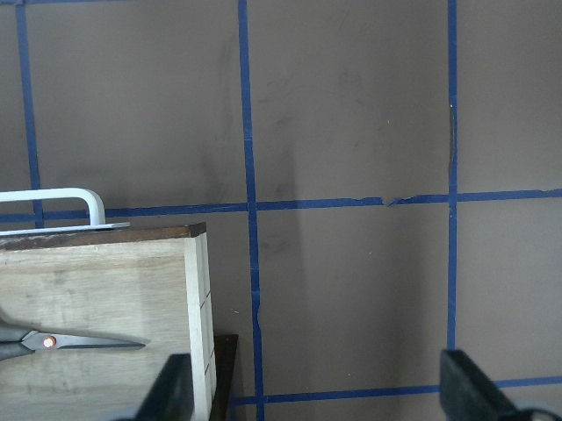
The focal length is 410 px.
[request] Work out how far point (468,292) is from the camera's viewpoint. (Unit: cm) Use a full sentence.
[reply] Measured from the camera, point (468,292) is 49.8 cm away.
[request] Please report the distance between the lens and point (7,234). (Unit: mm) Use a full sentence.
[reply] From where the picture was taken, point (7,234) is about 310 mm away.
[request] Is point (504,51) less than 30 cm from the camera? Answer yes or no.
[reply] no
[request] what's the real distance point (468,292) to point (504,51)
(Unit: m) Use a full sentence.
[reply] The straight-line distance between point (468,292) and point (504,51) is 0.289 m.
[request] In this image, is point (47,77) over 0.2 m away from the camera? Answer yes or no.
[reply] yes
